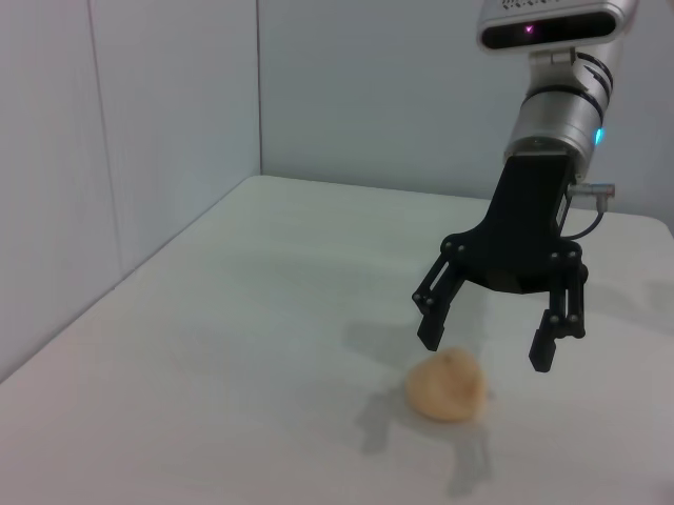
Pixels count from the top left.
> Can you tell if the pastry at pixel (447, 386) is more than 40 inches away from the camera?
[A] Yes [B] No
[B] No
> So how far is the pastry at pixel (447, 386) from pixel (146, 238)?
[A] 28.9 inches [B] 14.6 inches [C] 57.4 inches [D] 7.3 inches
[B] 14.6 inches
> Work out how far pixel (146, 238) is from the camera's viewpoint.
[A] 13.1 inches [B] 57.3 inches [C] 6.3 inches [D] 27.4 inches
[D] 27.4 inches
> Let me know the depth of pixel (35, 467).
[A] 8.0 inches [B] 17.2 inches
[B] 17.2 inches
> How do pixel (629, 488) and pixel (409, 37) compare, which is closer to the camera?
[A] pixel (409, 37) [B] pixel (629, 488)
[B] pixel (629, 488)
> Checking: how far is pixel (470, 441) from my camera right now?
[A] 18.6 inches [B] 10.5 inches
[A] 18.6 inches
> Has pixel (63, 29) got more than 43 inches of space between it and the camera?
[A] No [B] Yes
[A] No
